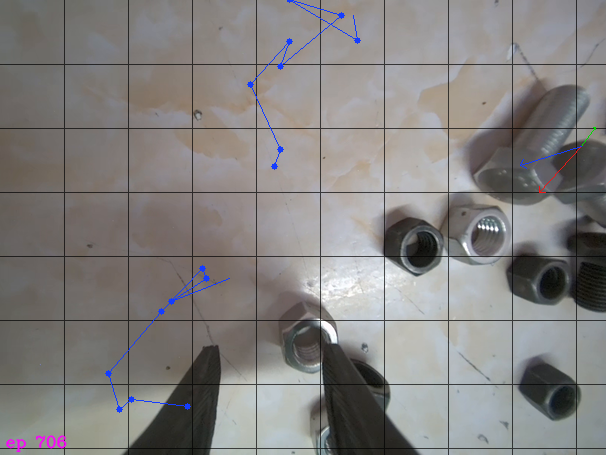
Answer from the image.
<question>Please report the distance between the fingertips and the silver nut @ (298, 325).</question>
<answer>2.0 centimeters</answer>
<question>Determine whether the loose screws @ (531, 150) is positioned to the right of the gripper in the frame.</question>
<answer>yes</answer>
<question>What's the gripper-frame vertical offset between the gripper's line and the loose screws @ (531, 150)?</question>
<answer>up 6.5 centimeters</answer>
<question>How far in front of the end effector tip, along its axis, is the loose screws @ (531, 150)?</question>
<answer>3.9 centimeters</answer>
